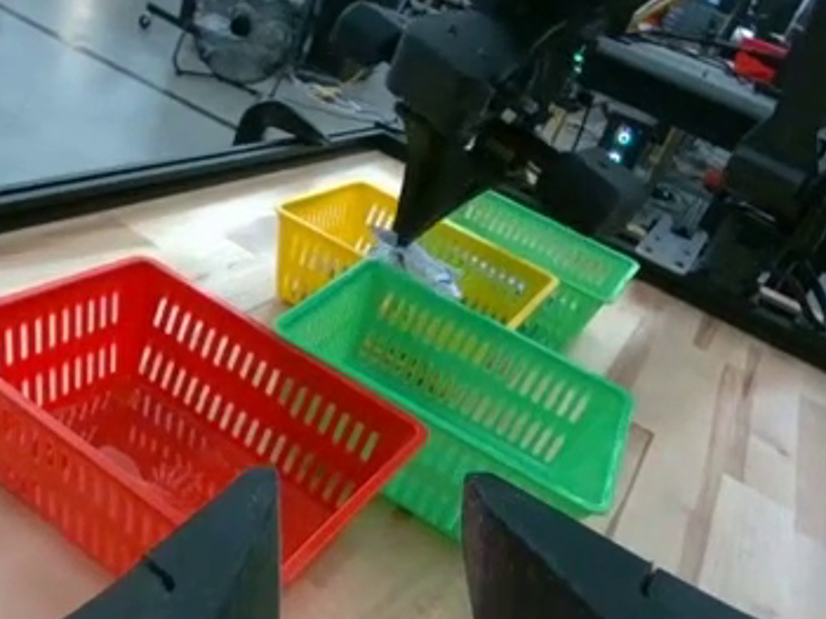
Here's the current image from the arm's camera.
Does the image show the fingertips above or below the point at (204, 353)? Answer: below
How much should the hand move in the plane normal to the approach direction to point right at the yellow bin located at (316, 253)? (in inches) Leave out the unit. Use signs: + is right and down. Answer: (-0.3, 1.4)
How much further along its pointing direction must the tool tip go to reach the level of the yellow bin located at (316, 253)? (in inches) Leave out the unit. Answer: 14.1
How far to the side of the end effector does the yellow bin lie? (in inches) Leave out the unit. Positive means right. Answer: -0.3
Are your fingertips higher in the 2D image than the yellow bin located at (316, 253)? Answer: no
